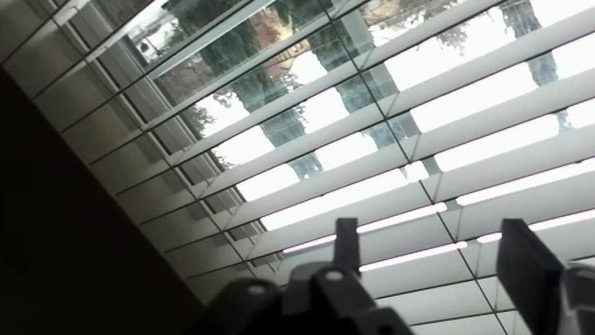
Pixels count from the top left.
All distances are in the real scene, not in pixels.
### How far apart, point to point, are the spot at pixel (590,330) and the spot at pixel (133,210)? Write numbers in words.
Fifty-seven centimetres.

### Compute the depth of the spot at pixel (278,80) in camera coordinates. Write numbers in words.
Forty-eight centimetres.

### So how much further back is the spot at pixel (31,288) than the spot at pixel (30,105), then? Write numbers in words.
Twenty-two centimetres.

### Next: the spot at pixel (0,329) or the spot at pixel (247,156), which is closer to the camera?
The spot at pixel (247,156).

